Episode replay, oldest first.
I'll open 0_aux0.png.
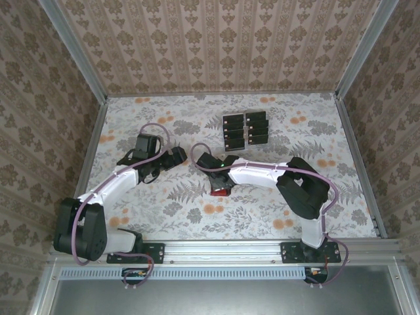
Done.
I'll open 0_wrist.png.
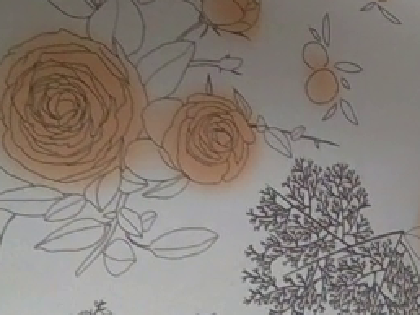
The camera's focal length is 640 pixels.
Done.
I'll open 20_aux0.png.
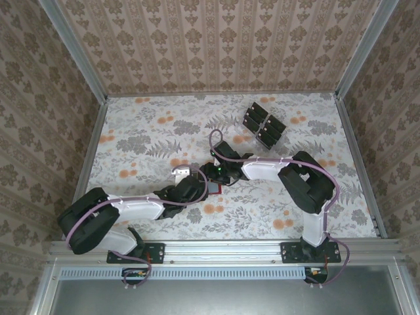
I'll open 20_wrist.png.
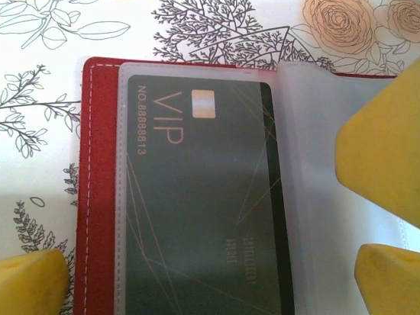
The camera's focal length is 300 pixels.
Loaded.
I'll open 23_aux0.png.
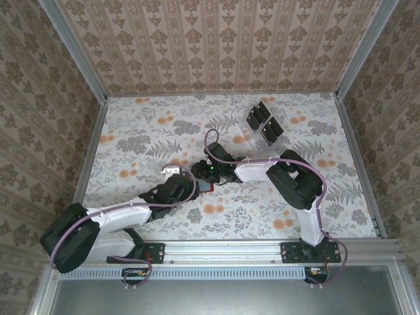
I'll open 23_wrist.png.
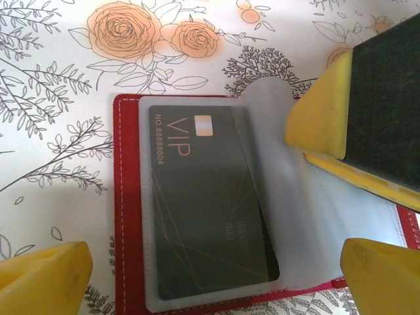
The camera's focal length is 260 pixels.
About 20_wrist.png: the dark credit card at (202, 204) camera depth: 10.1 centimetres
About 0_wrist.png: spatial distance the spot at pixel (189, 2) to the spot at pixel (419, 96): 9.1 centimetres
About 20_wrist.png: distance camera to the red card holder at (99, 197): 9.7 centimetres
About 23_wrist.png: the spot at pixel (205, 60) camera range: 14.9 centimetres
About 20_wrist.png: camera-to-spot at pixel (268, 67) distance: 12.8 centimetres
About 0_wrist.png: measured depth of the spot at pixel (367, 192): 20.9 centimetres
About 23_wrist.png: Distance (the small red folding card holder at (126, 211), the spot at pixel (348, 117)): 9.5 centimetres
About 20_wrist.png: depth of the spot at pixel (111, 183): 9.8 centimetres
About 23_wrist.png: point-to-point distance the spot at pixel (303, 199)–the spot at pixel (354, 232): 3.8 centimetres
